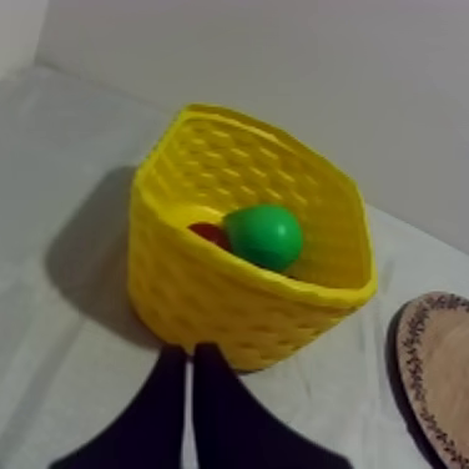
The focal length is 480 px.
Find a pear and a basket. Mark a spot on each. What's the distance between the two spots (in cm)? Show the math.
Pear: pixel (265, 235), depth: about 41.6 cm
Basket: pixel (221, 301), depth: about 29.4 cm
Offset in the image plane: about 6.4 cm
Depth offset = 41.6 - 29.4 = 12.2 cm
Distance = sqrt(offset in the image plane^2 + depth offset^2) = sqrt(6.4^2 + 12.2^2) = 13.8 cm
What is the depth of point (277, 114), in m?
0.63
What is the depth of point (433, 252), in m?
0.61
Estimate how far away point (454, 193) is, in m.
0.62
